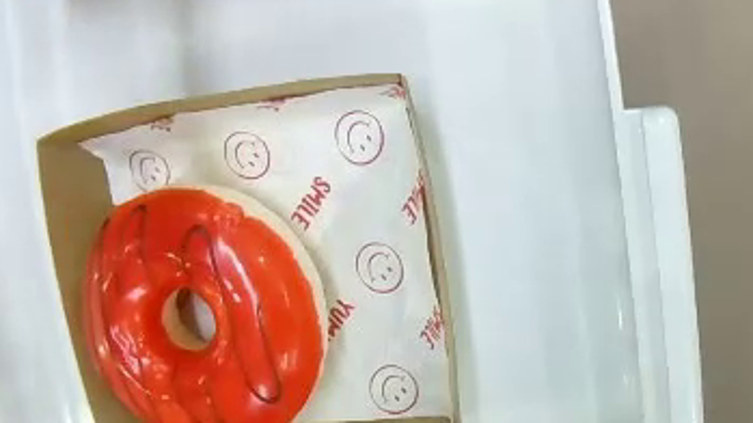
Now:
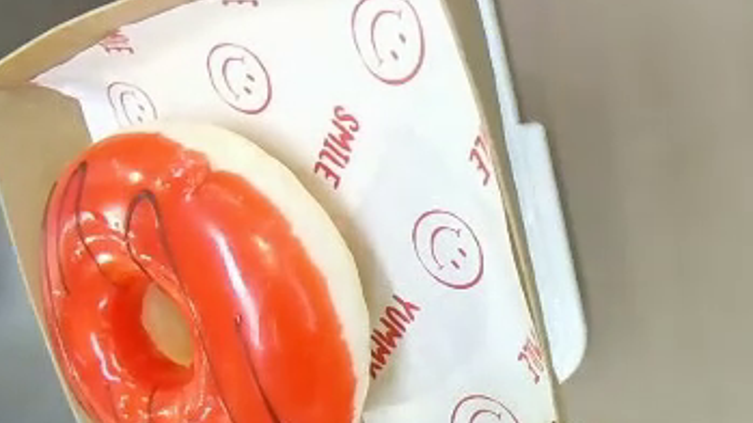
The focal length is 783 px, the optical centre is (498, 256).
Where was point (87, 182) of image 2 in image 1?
moved
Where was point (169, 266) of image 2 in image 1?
moved
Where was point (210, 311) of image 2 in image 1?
moved
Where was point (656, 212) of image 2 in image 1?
out of view
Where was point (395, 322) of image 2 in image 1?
moved
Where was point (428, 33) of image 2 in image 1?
moved
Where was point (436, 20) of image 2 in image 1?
moved
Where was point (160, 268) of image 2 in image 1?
moved
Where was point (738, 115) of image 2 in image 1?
out of view
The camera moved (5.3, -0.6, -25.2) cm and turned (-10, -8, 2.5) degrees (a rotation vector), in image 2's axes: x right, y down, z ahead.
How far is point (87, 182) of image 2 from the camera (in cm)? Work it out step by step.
In image 1: it moved, so can't triangulate
Estimated depth ≈ 14.9 cm
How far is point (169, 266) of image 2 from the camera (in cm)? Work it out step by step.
In image 1: it moved, so can't triangulate
Estimated depth ≈ 14.5 cm
